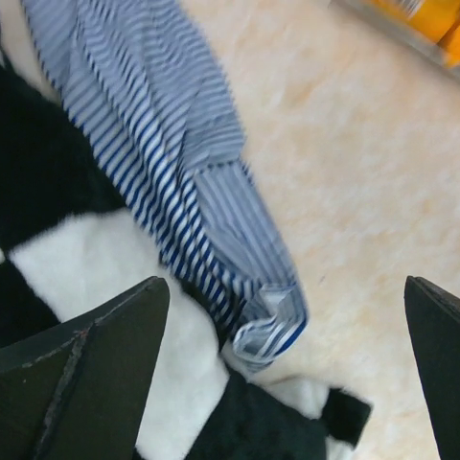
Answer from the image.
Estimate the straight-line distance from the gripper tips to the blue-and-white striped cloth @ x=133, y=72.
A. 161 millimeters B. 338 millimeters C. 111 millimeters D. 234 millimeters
B.
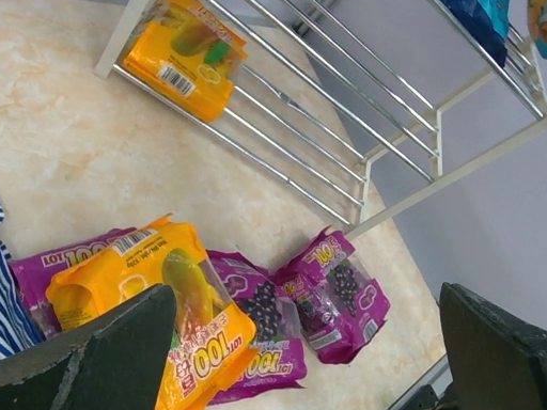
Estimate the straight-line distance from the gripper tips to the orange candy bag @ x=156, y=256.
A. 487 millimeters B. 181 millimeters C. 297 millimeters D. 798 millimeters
C.
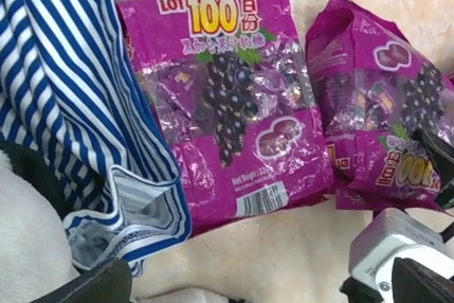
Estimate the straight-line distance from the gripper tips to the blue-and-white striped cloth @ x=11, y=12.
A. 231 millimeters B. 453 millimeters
A.
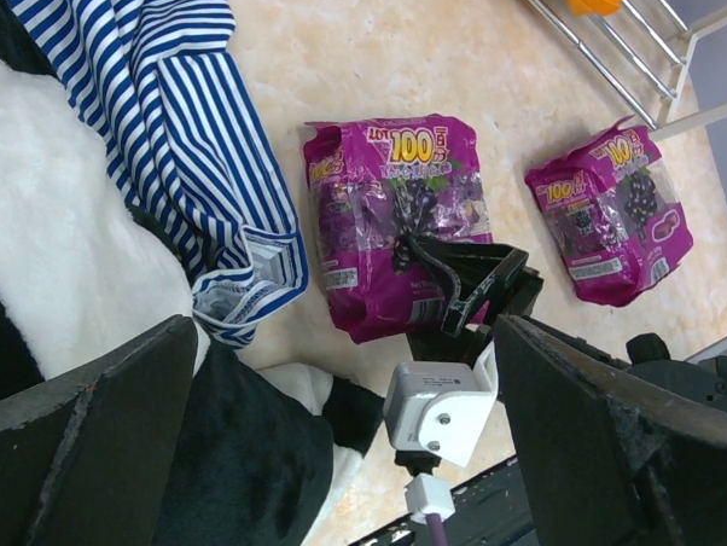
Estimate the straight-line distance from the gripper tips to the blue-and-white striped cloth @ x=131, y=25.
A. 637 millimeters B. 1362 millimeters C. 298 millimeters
C.
